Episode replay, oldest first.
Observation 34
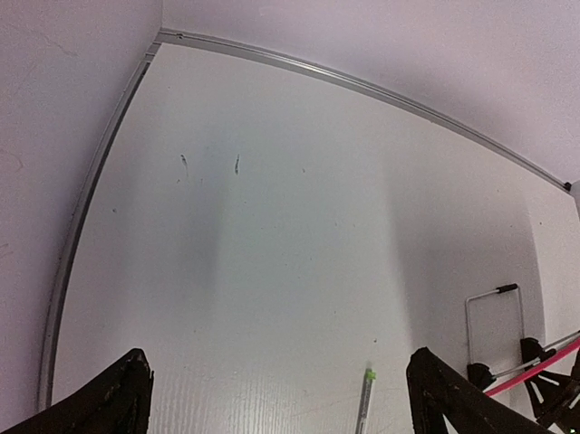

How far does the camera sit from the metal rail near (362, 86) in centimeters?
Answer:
48.1
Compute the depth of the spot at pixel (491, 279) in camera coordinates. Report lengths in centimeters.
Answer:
41.2
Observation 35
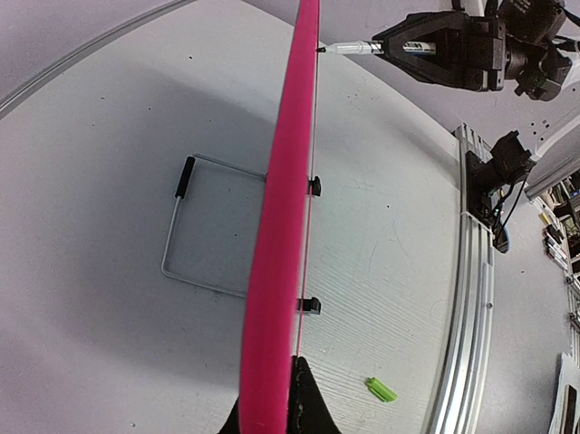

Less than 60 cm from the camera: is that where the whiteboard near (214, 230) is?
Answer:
yes
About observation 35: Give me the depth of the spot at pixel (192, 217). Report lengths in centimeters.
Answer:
32.9
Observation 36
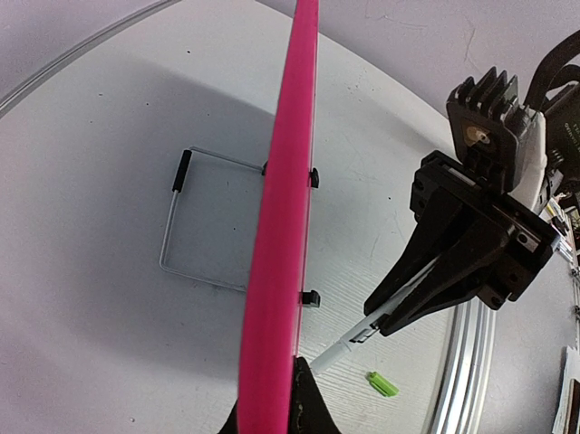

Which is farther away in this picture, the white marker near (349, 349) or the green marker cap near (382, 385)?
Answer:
green marker cap
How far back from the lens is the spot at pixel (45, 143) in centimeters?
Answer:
30.0
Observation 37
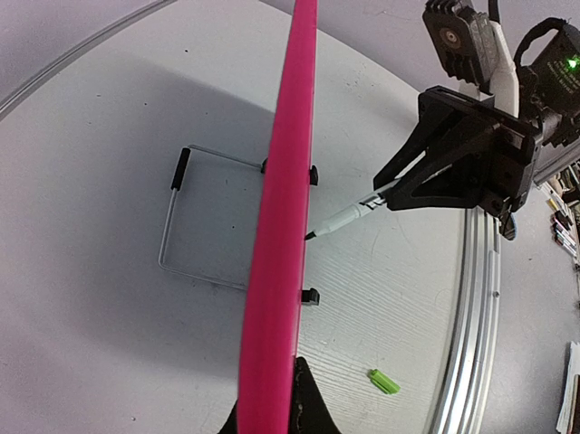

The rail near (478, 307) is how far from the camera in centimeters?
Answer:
39.5
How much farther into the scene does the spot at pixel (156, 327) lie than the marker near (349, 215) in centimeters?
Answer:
8.8
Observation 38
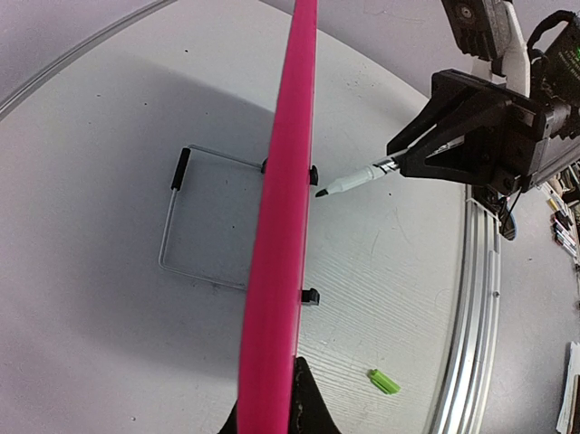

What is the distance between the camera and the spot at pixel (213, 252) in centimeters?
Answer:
32.0
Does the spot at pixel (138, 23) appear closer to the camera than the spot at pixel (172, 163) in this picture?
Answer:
no
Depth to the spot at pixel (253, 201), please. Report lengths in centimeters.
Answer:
36.4
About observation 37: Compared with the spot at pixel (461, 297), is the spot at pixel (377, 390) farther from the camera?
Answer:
no
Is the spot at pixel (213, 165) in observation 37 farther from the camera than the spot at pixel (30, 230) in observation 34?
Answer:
yes
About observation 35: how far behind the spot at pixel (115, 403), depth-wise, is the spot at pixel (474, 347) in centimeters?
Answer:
16.5
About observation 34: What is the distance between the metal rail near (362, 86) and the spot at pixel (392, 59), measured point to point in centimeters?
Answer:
7.2
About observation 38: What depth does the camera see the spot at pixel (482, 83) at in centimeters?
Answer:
17.9
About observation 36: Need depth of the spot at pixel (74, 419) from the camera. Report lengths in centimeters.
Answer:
19.4
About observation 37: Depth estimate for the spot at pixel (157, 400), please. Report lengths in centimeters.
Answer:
23.4
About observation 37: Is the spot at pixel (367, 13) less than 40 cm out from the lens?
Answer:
no
